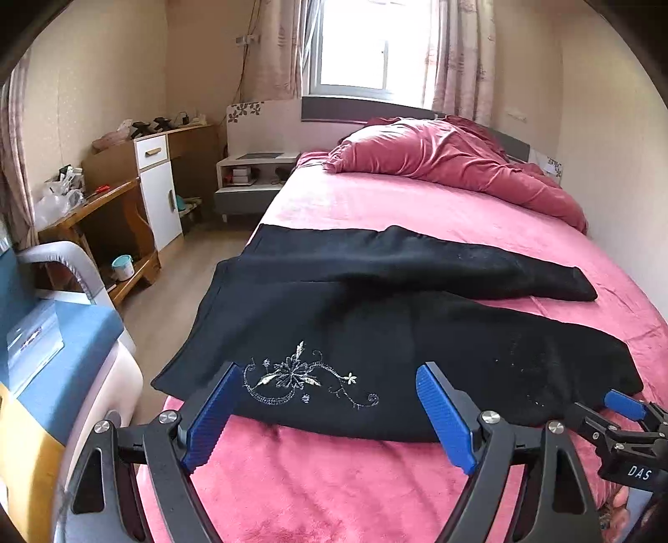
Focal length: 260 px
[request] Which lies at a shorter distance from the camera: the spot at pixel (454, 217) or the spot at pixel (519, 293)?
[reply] The spot at pixel (519, 293)
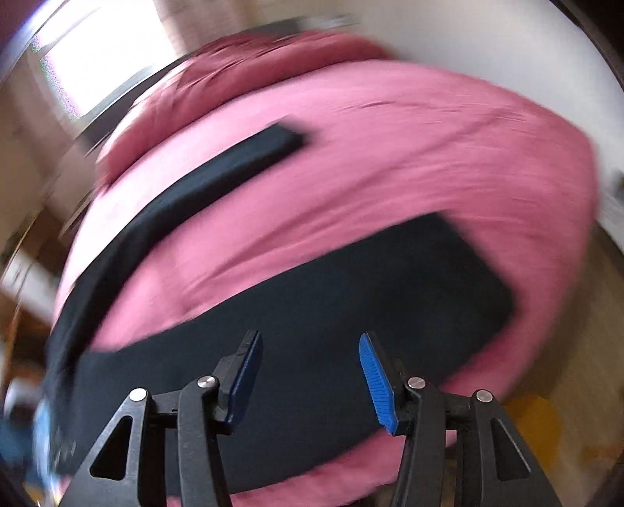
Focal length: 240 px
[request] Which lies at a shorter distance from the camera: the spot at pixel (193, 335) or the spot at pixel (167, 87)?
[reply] The spot at pixel (193, 335)
